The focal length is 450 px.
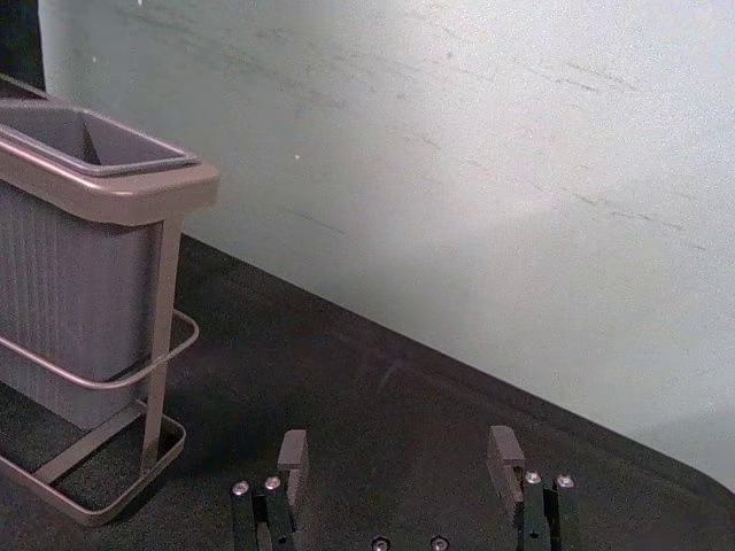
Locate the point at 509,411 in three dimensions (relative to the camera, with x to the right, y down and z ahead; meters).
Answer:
(0.118, 0.112, 0.374)

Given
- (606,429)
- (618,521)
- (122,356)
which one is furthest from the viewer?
(606,429)

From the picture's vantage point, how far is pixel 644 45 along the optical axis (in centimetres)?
52.9

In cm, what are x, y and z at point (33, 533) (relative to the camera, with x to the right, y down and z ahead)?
(-14.4, 11.1, 19.4)

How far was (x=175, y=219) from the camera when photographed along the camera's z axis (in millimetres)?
165

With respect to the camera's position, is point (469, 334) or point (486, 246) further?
point (469, 334)

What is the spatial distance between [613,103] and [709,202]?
0.17m

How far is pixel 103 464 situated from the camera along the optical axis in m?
0.23

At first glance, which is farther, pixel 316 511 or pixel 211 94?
pixel 211 94

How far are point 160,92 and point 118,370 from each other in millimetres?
708

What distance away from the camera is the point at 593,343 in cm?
67.8

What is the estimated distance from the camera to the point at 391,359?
392 millimetres

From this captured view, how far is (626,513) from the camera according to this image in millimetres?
326

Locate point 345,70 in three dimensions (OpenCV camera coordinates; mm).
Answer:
(-31, -297, 649)

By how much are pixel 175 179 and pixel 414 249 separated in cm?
57.6

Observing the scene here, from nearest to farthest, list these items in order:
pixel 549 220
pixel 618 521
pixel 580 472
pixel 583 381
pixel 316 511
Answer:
pixel 316 511, pixel 618 521, pixel 580 472, pixel 549 220, pixel 583 381

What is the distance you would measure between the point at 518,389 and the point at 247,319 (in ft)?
0.81

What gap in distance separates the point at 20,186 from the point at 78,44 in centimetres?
82.7

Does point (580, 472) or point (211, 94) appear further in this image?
point (211, 94)

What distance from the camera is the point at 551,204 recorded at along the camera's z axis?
2.053 ft

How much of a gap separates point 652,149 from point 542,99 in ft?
0.49

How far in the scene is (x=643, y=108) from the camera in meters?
0.55

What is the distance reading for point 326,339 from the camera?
1.280ft
